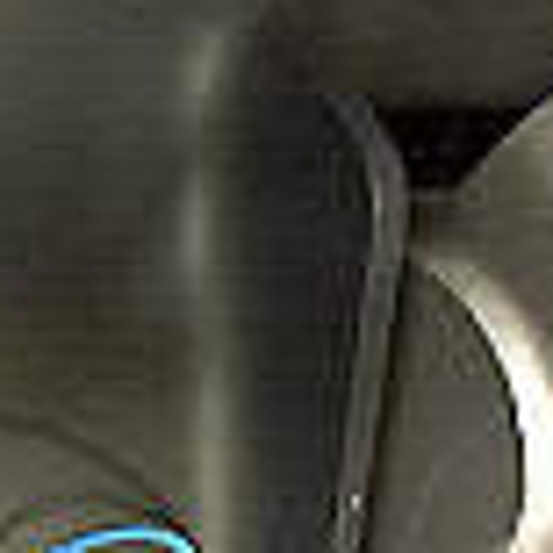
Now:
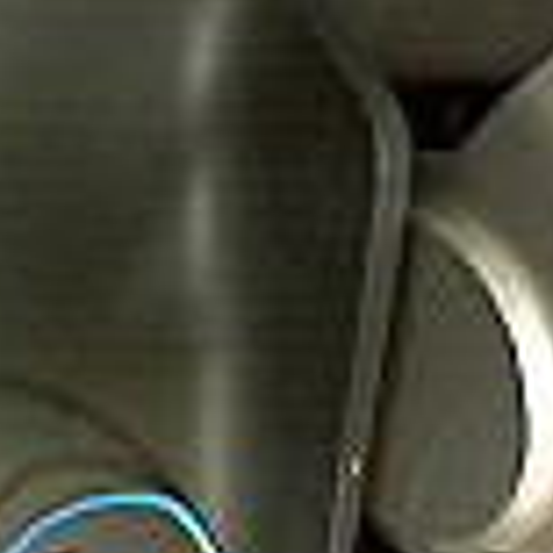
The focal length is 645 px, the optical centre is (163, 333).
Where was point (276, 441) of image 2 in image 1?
[276, 471]
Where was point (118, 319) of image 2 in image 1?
[116, 352]
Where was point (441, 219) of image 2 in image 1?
[437, 260]
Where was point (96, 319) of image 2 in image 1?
[94, 353]
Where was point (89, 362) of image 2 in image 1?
[88, 396]
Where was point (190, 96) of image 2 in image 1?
[185, 131]
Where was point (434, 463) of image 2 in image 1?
[434, 493]
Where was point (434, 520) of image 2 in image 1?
out of view
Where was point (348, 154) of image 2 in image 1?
[343, 188]
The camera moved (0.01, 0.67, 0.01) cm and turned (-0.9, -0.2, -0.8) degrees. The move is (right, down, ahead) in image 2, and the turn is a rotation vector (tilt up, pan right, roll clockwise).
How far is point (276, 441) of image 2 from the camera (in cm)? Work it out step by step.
Same point in image 1: (276, 471)
Lens distortion: small
Corrected for the turn = (276, 471) rotated by (0.9, 0.2, 0.8) degrees = (276, 462)
Shift in y = 462 − 441 = 21 px
Pixels from centre = 462 − 333 = 129 px
Depth = (focal length × move down − pixels from centre × move ahead) / shift = (645 × 0.67 − 129 × 0.01) / 21 = (432.15 − 1.29) / 21 = 430.86 / 21 = 20.5 cm
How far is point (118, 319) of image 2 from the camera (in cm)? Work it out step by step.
Same point in image 1: (116, 352)
Lens distortion: small
Corrected for the turn = (116, 352) rotated by (0.9, 0.2, 0.8) degrees = (118, 341)
Shift in y = 341 − 319 = 22 px
Pixels from centre = 341 − 333 = 8 px
Depth = (focal length × move down − pixels from centre × move ahead) / shift = (645 × 0.67 − 8 × 0.01) / 22 = (432.15 − 0.08) / 22 = 432.07 / 22 = 19.6 cm
